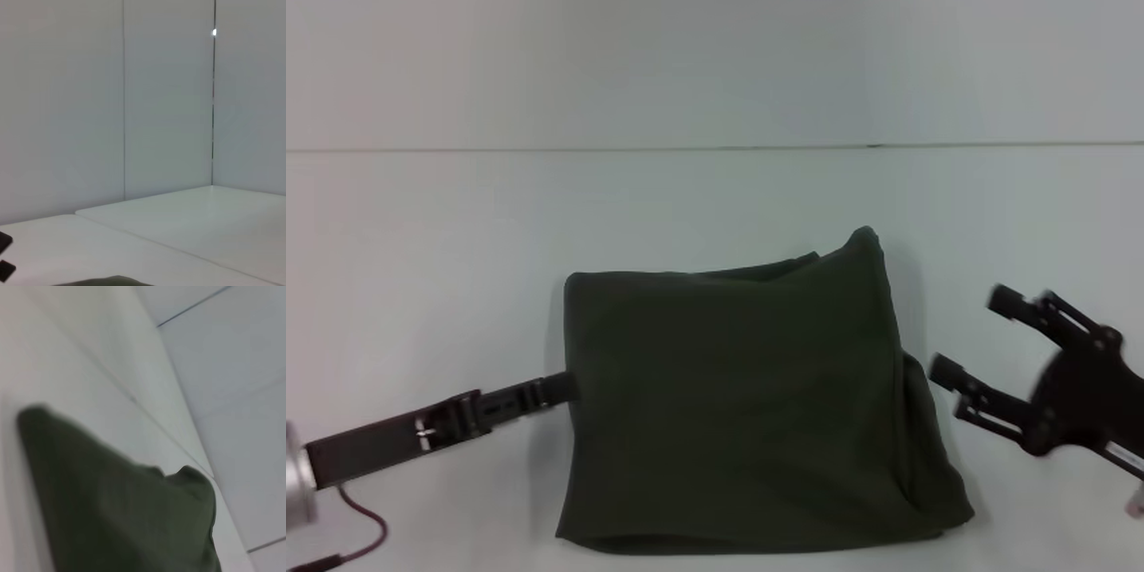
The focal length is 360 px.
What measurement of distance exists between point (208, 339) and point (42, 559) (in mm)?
992

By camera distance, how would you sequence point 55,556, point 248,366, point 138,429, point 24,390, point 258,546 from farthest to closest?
point 248,366, point 258,546, point 138,429, point 24,390, point 55,556

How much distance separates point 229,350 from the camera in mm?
1065

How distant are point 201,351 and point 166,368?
13.7cm

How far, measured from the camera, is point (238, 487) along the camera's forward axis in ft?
3.020

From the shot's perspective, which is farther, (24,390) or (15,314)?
(15,314)

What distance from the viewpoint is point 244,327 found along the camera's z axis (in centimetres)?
106.6

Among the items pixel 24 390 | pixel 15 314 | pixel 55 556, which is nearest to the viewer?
pixel 55 556

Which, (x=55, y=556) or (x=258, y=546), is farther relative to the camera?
(x=258, y=546)

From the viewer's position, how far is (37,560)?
215 millimetres

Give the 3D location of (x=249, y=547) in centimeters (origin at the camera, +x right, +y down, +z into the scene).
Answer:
(24.7, 27.4, 85.4)

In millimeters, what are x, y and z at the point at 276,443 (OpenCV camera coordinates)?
(328, 35, 914)

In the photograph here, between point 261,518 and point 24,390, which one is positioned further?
point 261,518

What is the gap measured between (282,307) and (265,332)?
84mm

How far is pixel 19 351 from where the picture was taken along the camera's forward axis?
0.325 meters

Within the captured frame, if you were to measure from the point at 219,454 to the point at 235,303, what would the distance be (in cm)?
46.8

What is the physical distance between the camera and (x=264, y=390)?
974 mm

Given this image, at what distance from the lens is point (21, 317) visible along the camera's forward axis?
361 mm

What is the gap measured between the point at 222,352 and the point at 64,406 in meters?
0.807

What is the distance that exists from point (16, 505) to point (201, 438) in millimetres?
829

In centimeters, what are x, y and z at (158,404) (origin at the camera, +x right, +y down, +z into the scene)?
(3.2, -5.2, 75.7)

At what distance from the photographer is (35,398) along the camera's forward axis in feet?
1.017

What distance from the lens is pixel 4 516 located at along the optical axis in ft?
0.687
